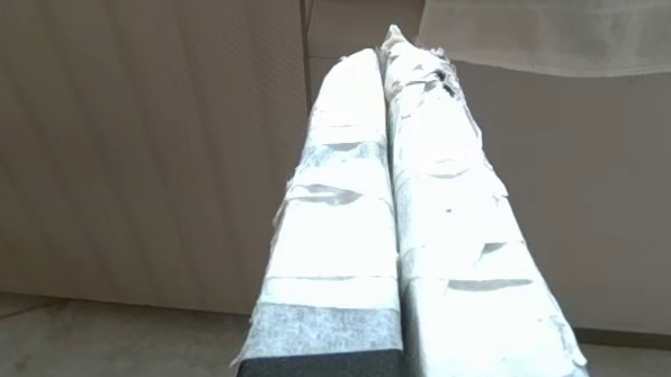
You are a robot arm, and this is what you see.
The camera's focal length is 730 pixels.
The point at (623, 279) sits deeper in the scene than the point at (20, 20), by 7.6in.
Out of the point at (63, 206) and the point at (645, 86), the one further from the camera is the point at (63, 206).
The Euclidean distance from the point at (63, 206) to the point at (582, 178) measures 16.3in.
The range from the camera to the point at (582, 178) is 20.6in.
